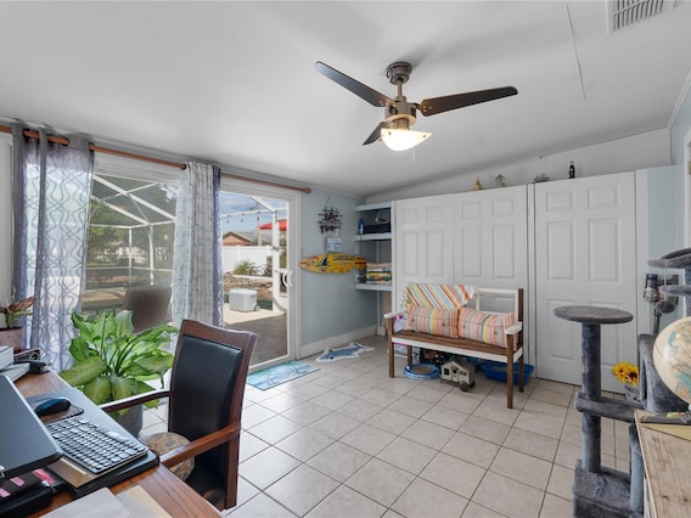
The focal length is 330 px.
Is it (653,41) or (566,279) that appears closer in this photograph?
(653,41)

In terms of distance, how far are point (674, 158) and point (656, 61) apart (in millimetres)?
1409

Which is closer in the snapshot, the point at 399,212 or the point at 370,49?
the point at 370,49

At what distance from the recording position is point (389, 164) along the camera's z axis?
11.6 feet

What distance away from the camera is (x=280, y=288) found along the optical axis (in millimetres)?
4084

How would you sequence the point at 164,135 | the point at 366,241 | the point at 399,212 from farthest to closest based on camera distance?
the point at 366,241, the point at 399,212, the point at 164,135

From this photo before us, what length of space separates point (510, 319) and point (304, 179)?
8.80 feet

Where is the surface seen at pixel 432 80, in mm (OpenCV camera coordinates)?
(527, -1070, 1946)

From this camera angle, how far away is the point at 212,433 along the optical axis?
1.20 m

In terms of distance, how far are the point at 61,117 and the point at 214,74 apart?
1.17m

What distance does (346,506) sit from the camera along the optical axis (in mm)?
1674

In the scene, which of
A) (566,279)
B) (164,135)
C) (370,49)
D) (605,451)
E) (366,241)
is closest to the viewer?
(370,49)

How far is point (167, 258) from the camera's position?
10.0ft

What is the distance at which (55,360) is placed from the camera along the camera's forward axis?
2.33 meters

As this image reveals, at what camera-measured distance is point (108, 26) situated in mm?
1459

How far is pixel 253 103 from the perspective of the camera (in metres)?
2.14

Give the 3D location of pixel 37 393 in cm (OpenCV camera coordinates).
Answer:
(-115, 51, 130)

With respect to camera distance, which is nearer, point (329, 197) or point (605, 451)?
point (605, 451)

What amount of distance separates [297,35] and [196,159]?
196 centimetres

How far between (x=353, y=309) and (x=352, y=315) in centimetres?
9

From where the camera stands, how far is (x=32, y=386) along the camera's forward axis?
1.38 meters

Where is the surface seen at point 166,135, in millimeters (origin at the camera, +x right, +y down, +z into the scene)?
(-1337, -926, 2540)

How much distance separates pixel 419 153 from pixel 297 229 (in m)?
1.67
